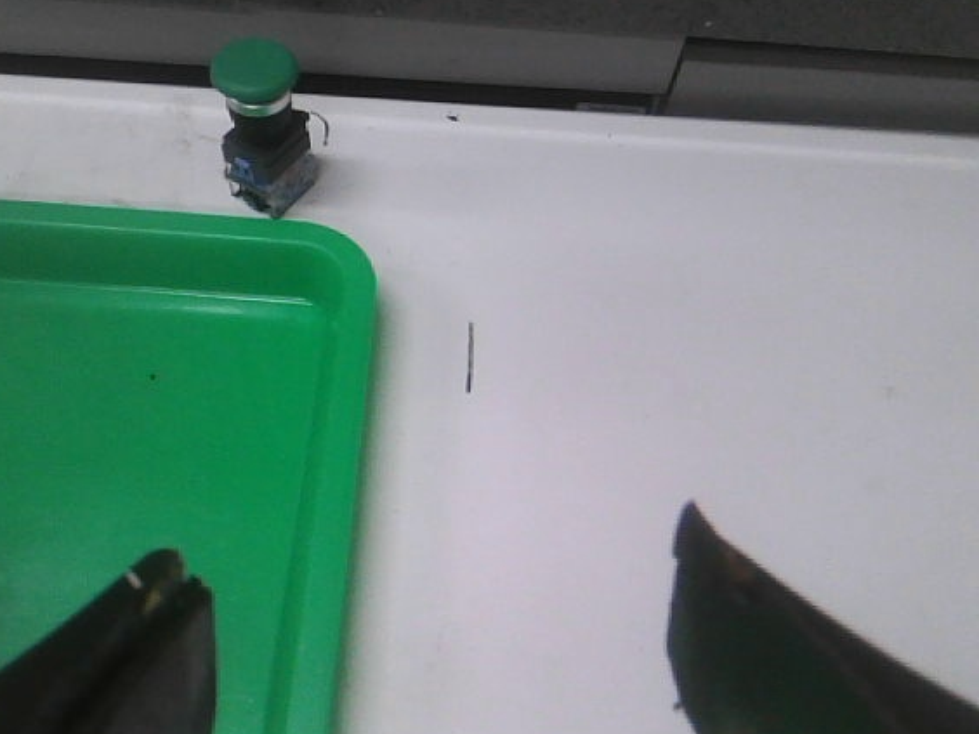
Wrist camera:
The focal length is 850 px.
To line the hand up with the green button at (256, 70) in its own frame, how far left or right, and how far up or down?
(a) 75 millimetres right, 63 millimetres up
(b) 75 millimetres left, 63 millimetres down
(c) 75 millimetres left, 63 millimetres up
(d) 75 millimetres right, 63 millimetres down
c
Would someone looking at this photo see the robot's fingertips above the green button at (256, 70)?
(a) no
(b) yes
a
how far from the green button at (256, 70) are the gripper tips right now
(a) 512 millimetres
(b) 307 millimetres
b
